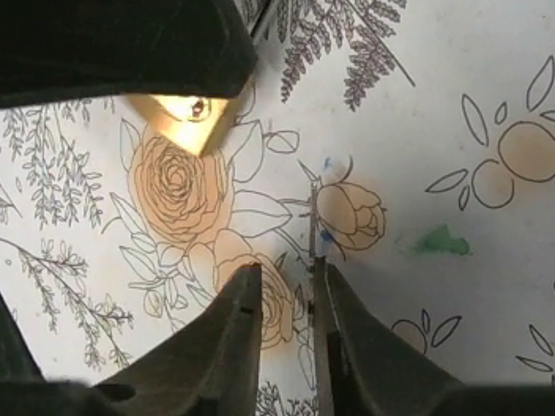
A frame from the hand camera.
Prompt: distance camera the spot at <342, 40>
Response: Approximately 14.0 cm.

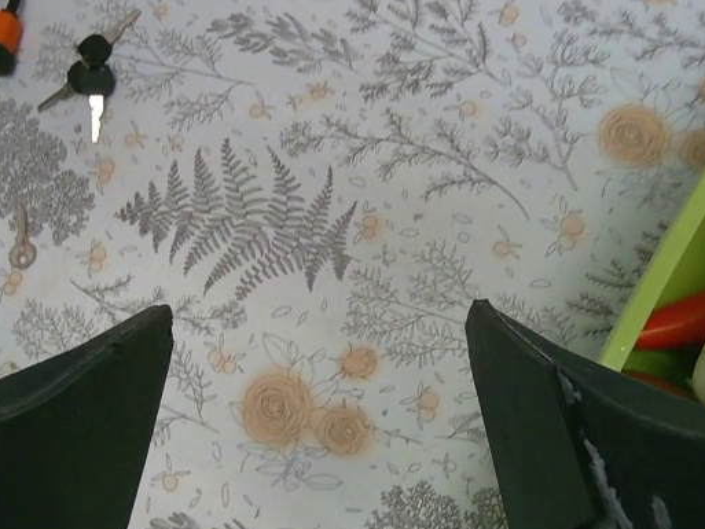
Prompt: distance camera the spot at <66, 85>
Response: Approximately 36.4 cm.

